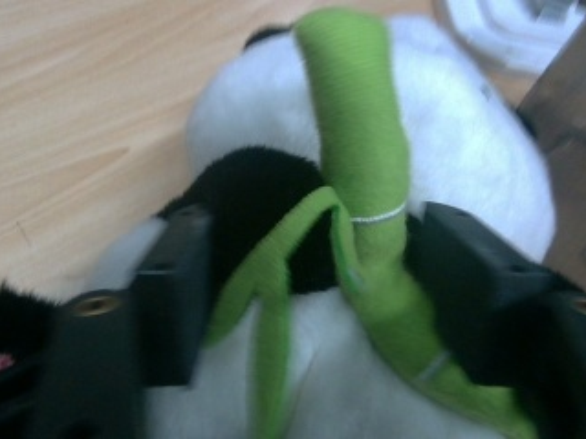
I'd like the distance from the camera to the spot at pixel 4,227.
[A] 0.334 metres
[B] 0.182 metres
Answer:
B
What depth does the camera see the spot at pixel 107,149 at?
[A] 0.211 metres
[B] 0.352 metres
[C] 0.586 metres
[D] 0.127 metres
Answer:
A
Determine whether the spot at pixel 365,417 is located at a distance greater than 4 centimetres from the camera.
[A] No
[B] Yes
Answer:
B
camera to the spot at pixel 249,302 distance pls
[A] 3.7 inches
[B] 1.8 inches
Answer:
A
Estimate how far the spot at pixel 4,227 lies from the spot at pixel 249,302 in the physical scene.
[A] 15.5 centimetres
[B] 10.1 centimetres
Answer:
A
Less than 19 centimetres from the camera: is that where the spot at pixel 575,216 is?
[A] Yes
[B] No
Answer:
B
